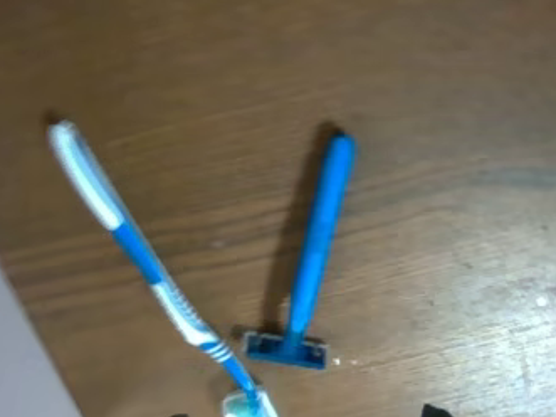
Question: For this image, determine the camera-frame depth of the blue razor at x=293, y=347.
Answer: ~26.5 cm.

